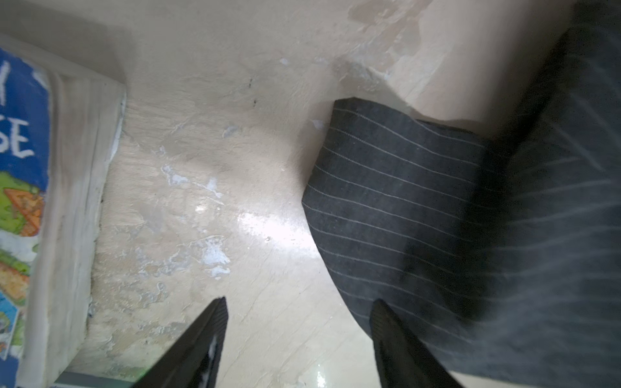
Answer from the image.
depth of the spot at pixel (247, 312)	0.19 m
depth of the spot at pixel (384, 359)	0.08 m
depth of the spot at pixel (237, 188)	0.15 m
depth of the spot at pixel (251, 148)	0.15 m
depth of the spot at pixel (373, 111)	0.14 m
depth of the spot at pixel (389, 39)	0.14 m
